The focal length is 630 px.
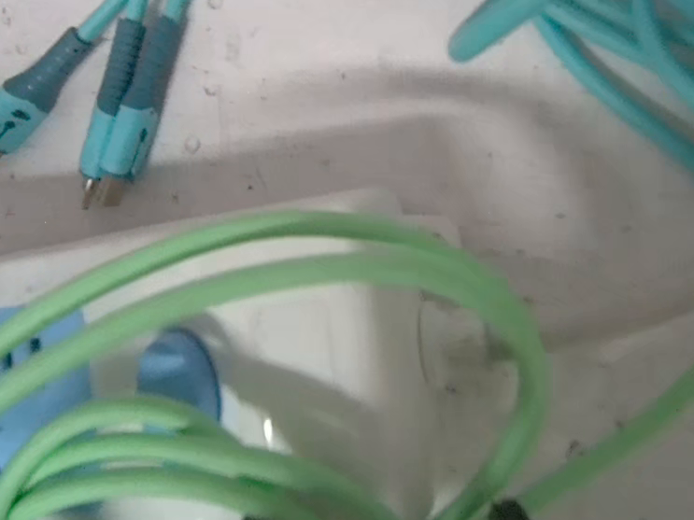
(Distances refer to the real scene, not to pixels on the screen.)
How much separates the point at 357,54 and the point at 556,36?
0.126 ft

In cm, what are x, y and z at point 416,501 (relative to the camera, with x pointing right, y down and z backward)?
(1.1, 3.2, -9.6)

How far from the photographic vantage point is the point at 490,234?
0.385ft

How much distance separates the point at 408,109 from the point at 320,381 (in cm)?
5.3

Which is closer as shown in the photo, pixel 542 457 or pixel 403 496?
pixel 403 496

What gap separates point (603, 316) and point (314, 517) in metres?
0.060

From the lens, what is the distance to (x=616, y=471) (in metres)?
0.115

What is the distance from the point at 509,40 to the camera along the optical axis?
0.368 feet

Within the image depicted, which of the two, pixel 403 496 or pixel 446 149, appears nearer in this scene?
pixel 403 496

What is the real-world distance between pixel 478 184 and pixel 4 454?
0.092 metres

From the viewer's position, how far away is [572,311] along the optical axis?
0.375ft

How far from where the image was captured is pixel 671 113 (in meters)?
0.105

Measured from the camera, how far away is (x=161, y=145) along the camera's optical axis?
137 millimetres

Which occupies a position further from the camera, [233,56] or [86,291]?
[233,56]

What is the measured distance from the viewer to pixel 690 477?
11.1 centimetres

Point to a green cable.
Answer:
(172, 252)

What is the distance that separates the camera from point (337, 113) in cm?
12.4

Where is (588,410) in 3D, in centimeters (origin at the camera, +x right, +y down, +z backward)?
(4.4, 2.5, -11.5)
